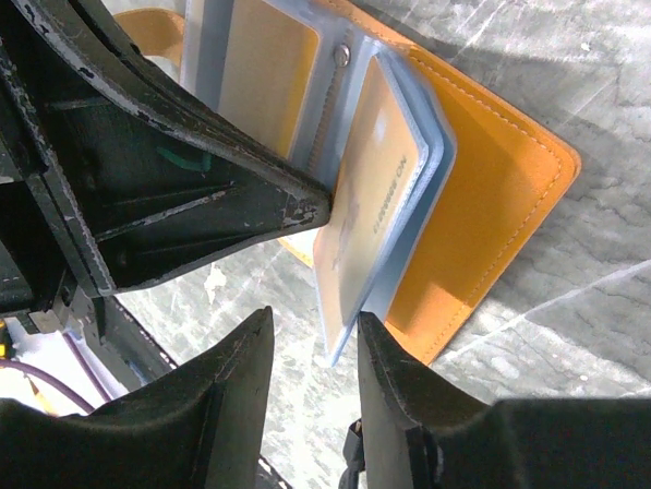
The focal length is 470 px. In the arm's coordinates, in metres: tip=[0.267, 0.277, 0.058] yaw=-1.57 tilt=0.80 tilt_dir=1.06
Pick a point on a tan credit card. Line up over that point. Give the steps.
Tan credit card: at (273, 46)
Spot straight below the gripper: (336, 304)
Gap right in the picture ≈ -0.041 m
Gap up in the picture ≈ 0.075 m
Picture right, in the arm's axes = (cos(yaw), sin(yaw)) = (cos(-1.57), sin(-1.57)) = (0.001, -1.000)
Picture up, in the arm's axes = (-sin(yaw), cos(yaw)) = (1.000, 0.001)
Move = gap right × picture right + gap up × picture up = -0.041 × (0.001, -1.000) + 0.075 × (1.000, 0.001) = (0.075, 0.041) m
Target = tip + move = (0.267, 0.277) + (0.075, 0.041) = (0.342, 0.318) m
Length of the move = √(0.075² + 0.041²) = 0.085 m
Lined up before the move (within 0.02 m)? 0.085 ≥ 0.02, so no
